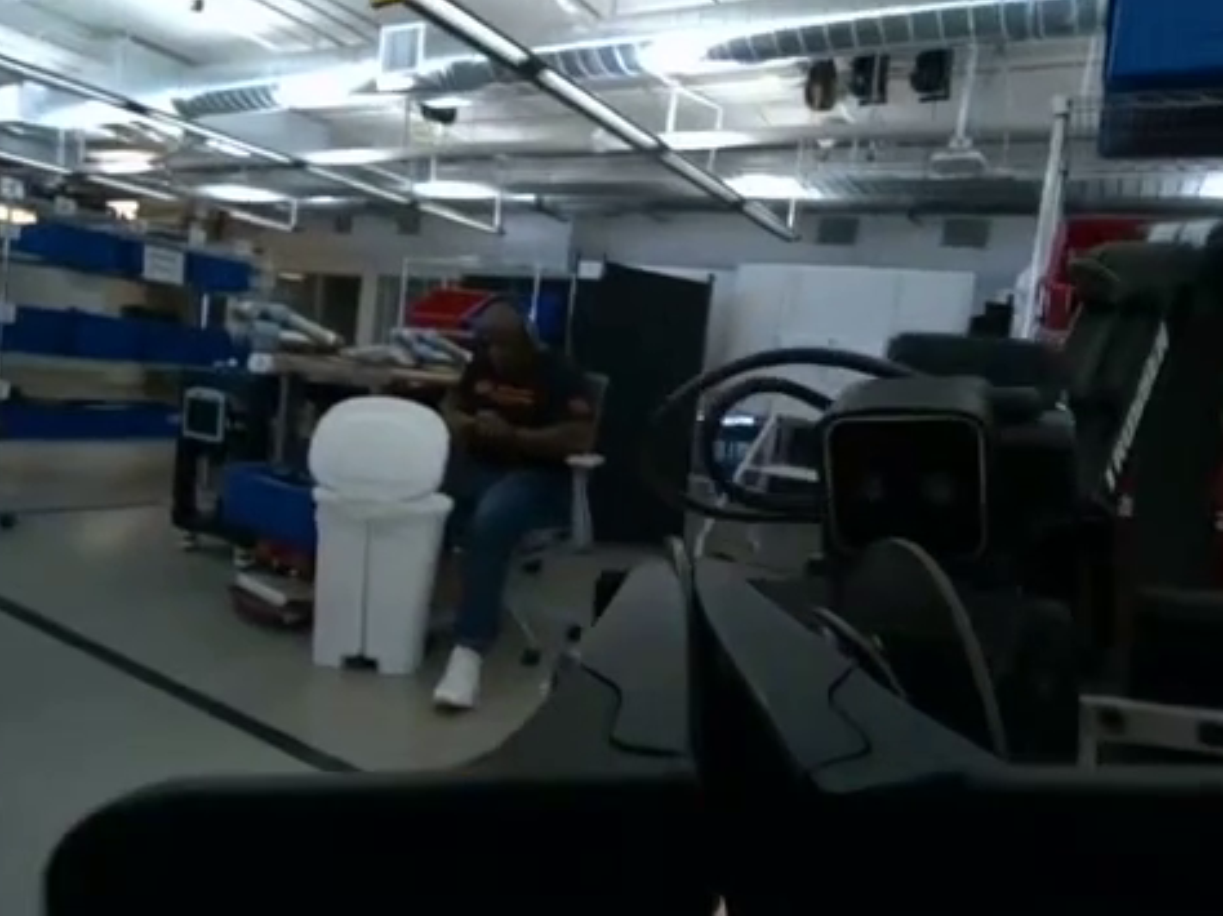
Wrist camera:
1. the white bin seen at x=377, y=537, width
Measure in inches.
15.4 inches.
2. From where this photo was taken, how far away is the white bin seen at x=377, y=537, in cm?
270.9 centimetres.
